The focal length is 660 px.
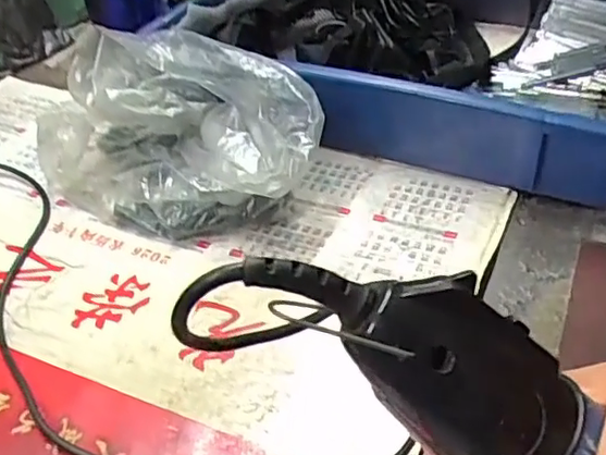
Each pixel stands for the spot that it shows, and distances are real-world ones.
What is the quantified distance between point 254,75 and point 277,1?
0.266 m

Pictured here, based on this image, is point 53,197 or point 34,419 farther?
point 53,197

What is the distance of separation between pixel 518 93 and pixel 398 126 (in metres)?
0.142

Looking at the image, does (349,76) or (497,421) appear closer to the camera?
(497,421)

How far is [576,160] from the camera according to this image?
1.505 ft

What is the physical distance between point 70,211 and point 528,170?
34.9 centimetres

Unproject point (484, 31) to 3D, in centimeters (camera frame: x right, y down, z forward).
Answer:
(18.4, -19.9, 67.2)

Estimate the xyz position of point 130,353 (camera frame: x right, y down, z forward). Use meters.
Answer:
(-0.106, 0.077, 0.409)

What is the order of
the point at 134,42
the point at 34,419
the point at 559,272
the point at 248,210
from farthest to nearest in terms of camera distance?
the point at 134,42 → the point at 248,210 → the point at 559,272 → the point at 34,419

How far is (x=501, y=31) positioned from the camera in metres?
0.672

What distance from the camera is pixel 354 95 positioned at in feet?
1.663

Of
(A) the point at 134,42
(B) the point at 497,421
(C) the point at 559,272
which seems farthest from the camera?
(A) the point at 134,42

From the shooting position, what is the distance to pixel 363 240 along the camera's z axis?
470 mm

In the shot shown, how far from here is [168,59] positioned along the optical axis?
51.2 centimetres

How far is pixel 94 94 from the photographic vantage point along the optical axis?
537 mm

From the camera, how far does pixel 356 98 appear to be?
50.8cm

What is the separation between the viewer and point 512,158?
1.565ft

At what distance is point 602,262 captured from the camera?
44.0 cm

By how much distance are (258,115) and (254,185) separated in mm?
68

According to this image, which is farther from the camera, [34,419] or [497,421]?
[34,419]

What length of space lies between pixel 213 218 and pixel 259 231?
35 mm

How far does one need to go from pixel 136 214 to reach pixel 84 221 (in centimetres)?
4.7

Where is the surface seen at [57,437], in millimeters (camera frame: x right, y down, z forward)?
(-135, 115, 366)
